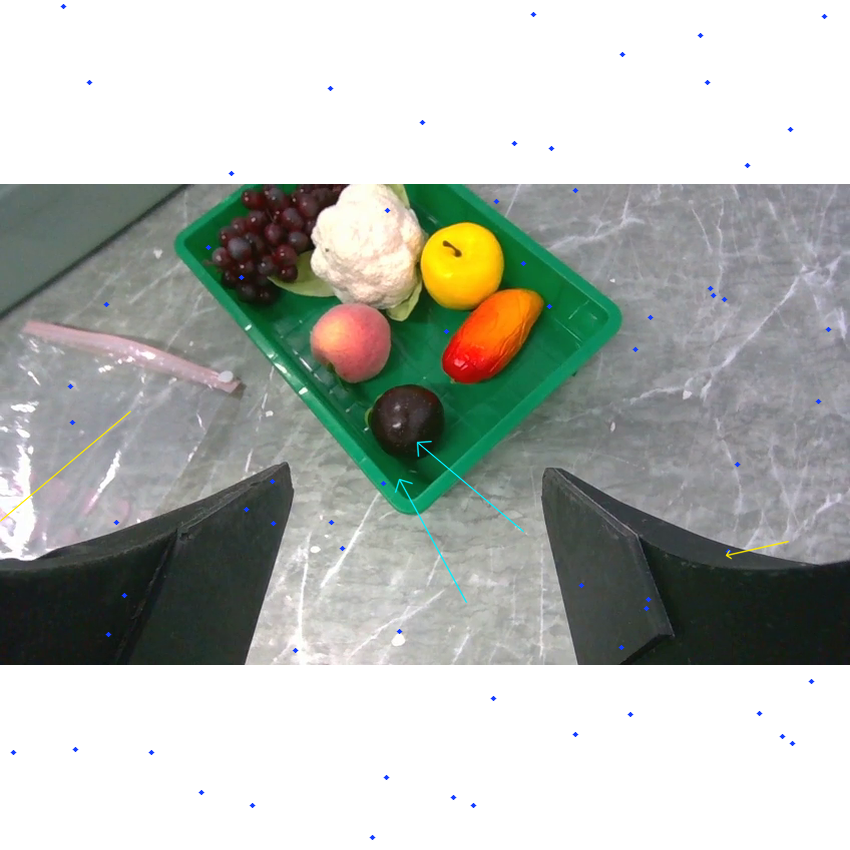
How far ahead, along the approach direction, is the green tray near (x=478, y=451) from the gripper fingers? 120 mm
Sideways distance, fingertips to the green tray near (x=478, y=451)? right: 41 mm
